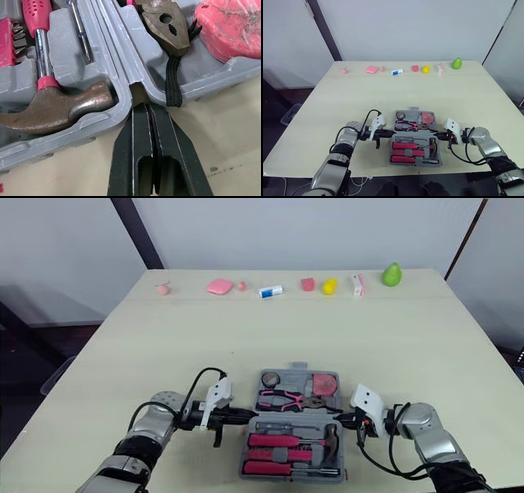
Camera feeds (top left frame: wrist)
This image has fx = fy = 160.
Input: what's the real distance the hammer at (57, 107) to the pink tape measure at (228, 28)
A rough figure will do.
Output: 11 centimeters.
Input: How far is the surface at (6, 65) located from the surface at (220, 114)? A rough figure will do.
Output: 14 centimeters.
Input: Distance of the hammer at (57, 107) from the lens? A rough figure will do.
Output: 9 centimeters.
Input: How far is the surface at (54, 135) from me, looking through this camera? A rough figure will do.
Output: 8 centimeters.
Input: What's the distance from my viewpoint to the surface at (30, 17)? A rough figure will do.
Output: 12 centimeters.
